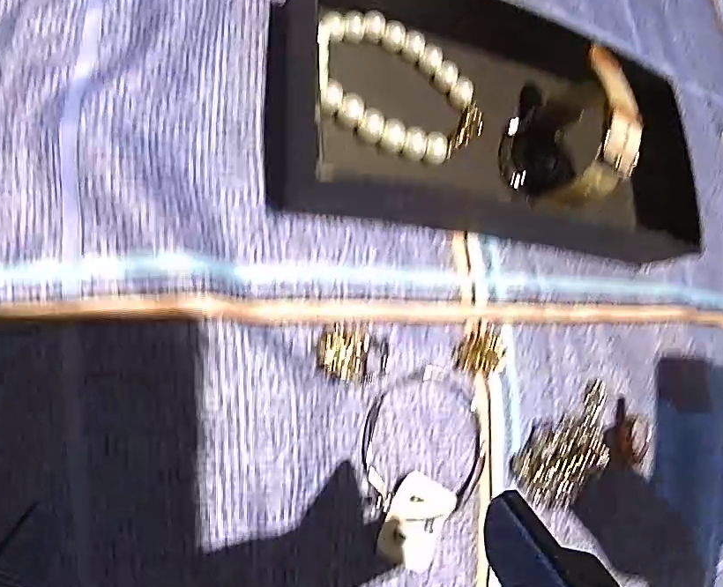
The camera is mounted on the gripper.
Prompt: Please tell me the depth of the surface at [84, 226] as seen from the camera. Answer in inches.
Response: Roughly 6.1 in

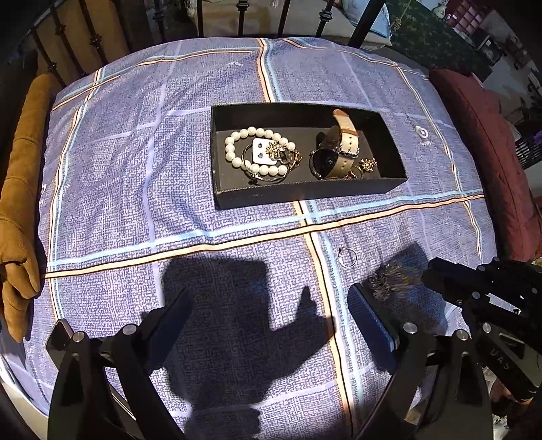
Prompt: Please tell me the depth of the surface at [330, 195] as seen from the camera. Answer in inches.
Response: Roughly 8.2 in

